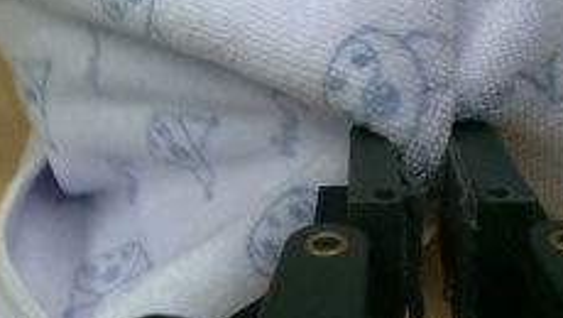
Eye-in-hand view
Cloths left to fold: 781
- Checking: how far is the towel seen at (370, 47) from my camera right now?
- roughly 9.2 cm
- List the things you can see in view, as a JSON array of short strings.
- ["pale patterned cloth", "black gripper jaws", "tan surface"]
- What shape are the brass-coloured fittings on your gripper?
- They are round rings with a hole in the middle.
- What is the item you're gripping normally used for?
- It looks like a towel or similar soft cloth, which is normally used for drying or wiping things.
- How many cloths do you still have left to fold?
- 781 cloths
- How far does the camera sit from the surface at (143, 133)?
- roughly 15.5 cm
